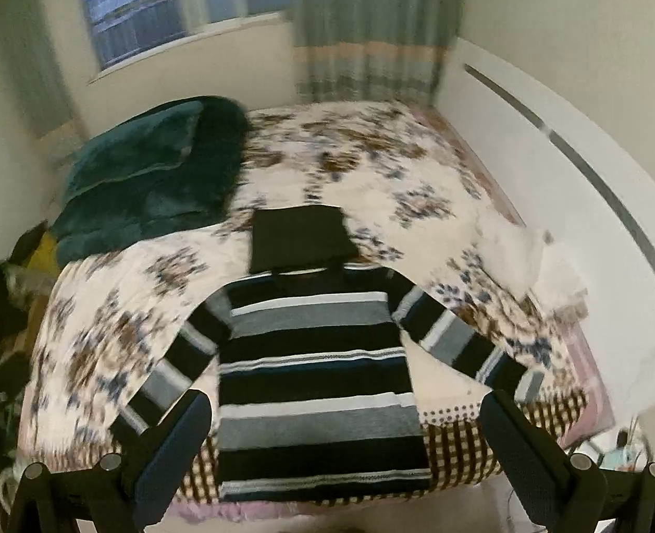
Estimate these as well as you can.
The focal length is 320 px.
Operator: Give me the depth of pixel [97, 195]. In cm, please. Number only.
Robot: 96.8
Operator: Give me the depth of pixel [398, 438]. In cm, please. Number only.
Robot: 56.8
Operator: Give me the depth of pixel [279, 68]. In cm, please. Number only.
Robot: 148.1
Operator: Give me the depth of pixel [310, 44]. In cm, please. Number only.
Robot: 133.8
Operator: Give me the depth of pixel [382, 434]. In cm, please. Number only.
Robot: 57.6
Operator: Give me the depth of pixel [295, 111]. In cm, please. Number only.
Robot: 146.0
